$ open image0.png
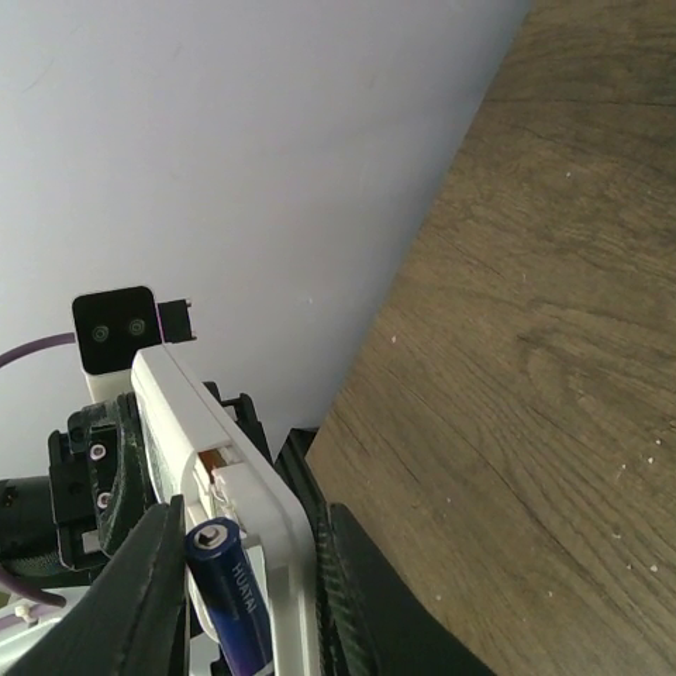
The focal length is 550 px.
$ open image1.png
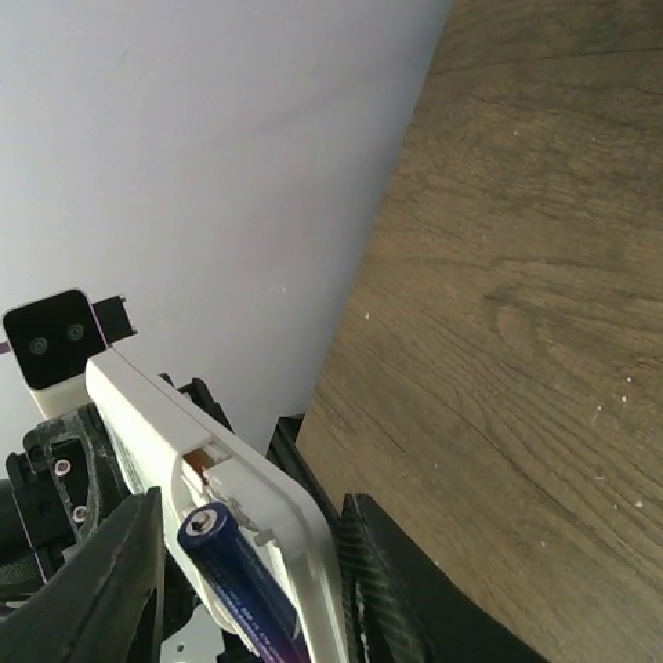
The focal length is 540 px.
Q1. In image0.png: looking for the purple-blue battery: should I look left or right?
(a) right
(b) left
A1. b

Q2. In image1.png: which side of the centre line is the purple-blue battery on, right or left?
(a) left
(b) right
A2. a

